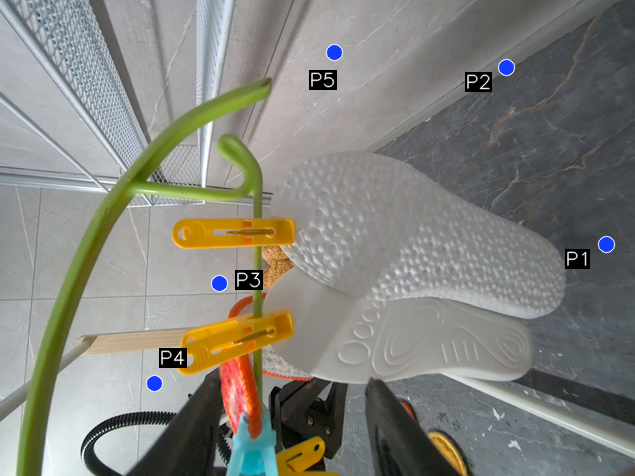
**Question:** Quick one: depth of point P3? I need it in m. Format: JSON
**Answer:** {"estimate_m": 0.790}

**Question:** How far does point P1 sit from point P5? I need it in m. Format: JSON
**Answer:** {"estimate_m": 0.288}

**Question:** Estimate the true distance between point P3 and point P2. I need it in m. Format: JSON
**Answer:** {"estimate_m": 0.760}

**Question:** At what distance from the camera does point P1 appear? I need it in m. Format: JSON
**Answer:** {"estimate_m": 0.223}

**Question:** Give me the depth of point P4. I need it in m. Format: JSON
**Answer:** {"estimate_m": 0.701}

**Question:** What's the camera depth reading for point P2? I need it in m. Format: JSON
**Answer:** {"estimate_m": 0.290}

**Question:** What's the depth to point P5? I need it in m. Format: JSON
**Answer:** {"estimate_m": 0.291}

